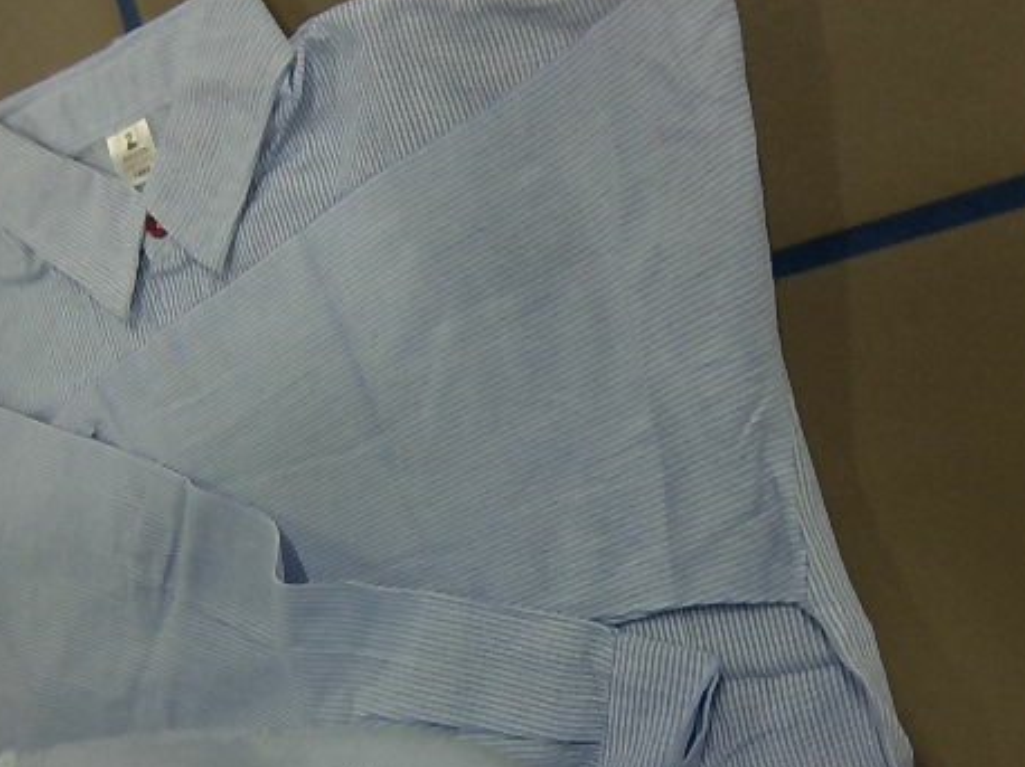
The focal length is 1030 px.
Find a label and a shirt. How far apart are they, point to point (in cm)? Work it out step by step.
Label: at (130, 144), depth ≈ 45.9 cm
Shirt: at (370, 421), depth ≈ 42.3 cm
Offset across the image ≈ 16.6 cm
Depth offset = 45.9 - 42.3 = 3.6 cm
Distance = √(offset across the image² + depth offset²) = √(16.6² + 3.6²) = 17.0 cm
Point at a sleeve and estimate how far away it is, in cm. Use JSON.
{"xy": [77, 595], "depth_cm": 50.5}
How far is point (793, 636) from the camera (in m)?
0.37
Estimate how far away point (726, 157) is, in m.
0.35
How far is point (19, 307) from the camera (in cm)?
50.1
